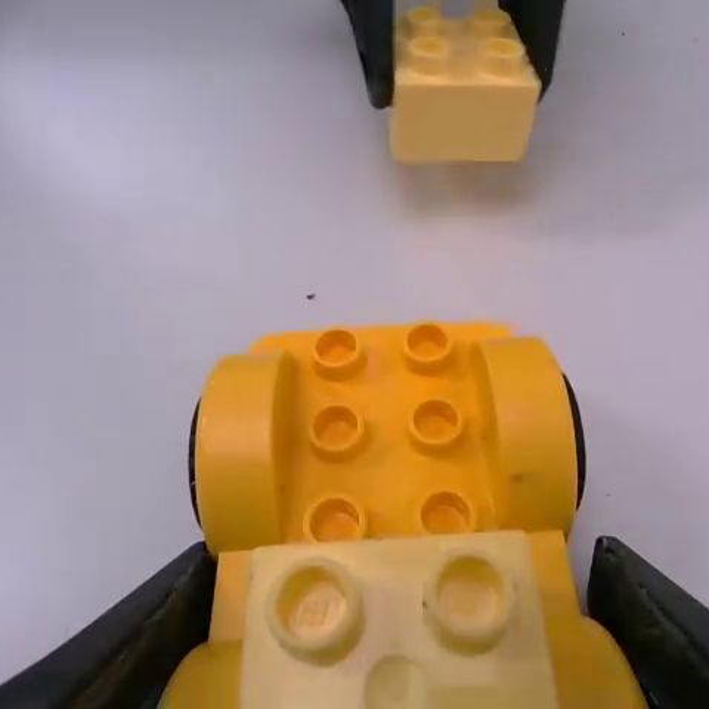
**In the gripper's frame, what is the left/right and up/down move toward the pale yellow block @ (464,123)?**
right 0.013 meters, up 0.064 meters

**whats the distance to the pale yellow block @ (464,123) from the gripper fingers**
approx. 0.098 meters

